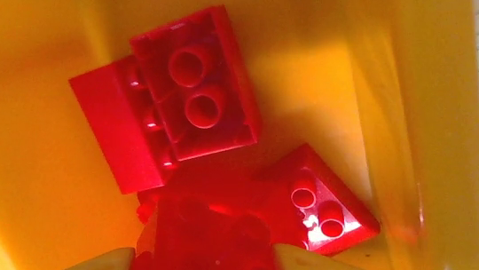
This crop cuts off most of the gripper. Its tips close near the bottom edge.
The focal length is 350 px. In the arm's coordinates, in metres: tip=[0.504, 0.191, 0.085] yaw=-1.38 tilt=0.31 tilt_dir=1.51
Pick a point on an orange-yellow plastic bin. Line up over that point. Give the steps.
Orange-yellow plastic bin: at (349, 9)
Spot straight below the gripper: (239, 173)
Error right in the image ≈ 0.034 m
Error up in the image ≈ 0.063 m
Image right, in the arm's axes = (cos(yaw), sin(yaw)) = (cos(-1.38), sin(-1.38)) = (0.190, -0.982)
Image up, in the arm's axes = (-sin(yaw), cos(yaw)) = (0.982, 0.190)
Move = error right · image right + error up · image up = 0.034 · (0.190, -0.982) + 0.063 · (0.982, 0.190) = (0.068, -0.021) m
Target = tip + move = (0.504, 0.191) + (0.068, -0.021) = (0.572, 0.170) m
Distance to move = √(0.068² + (-0.021)²) = 0.071 m
Lined up before the move (within 0.02 m)? 0.071 ≥ 0.02, so no
